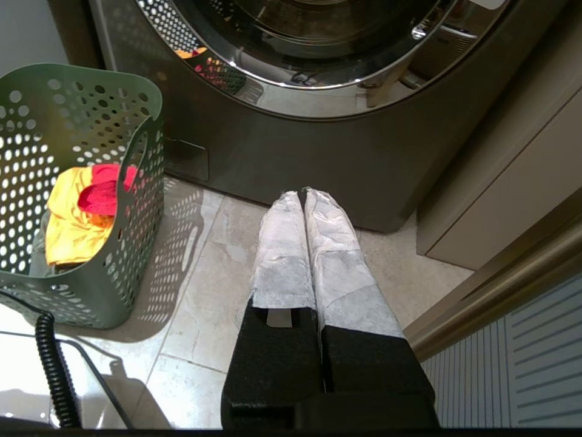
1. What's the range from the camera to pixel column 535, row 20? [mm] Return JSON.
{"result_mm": 494}
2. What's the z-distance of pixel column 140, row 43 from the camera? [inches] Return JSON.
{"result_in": 25.0}
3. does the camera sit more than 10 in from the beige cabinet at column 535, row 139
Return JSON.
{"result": true}
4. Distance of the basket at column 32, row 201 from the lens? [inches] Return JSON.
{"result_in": 27.8}
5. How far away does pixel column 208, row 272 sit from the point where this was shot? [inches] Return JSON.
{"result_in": 31.5}
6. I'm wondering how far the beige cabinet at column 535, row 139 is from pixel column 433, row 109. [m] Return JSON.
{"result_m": 0.155}
